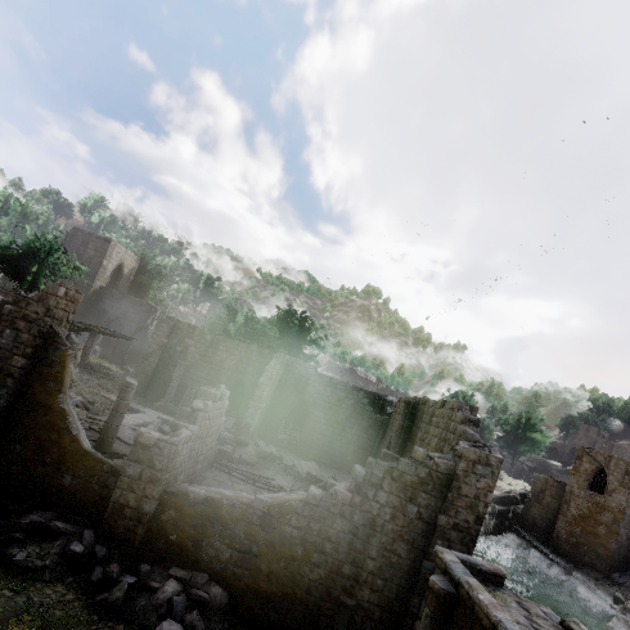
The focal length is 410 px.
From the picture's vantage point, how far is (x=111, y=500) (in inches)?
494

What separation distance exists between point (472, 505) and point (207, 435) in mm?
10842

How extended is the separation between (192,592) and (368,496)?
18.8 feet

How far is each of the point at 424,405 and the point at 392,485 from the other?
8.60 meters

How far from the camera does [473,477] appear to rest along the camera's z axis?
39.7ft

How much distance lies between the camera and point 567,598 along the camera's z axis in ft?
105

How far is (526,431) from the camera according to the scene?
2934 inches

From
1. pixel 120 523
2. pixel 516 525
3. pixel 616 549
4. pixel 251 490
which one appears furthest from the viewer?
pixel 516 525

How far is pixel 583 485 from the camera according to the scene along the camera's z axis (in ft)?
134

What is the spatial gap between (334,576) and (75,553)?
291 inches

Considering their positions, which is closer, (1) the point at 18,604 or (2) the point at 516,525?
(1) the point at 18,604

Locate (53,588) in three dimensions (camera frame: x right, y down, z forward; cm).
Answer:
(-659, 696, 1032)

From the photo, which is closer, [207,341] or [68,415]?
[68,415]

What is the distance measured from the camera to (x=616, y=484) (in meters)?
38.3

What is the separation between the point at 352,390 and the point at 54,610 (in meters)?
24.7

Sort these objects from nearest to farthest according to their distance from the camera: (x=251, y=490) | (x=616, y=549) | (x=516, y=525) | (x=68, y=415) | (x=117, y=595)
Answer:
(x=117, y=595) → (x=68, y=415) → (x=251, y=490) → (x=616, y=549) → (x=516, y=525)

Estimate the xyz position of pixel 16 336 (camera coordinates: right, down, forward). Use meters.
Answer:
(-9.50, 0.77, 13.79)

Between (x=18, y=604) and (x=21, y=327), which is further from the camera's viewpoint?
(x=21, y=327)

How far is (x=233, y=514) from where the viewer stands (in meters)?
12.6

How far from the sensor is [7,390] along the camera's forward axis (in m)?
13.5

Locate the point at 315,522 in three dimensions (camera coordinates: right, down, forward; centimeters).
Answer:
(5, 661, 1251)

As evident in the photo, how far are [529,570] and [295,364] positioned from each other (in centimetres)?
3001

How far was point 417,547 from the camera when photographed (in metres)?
12.1
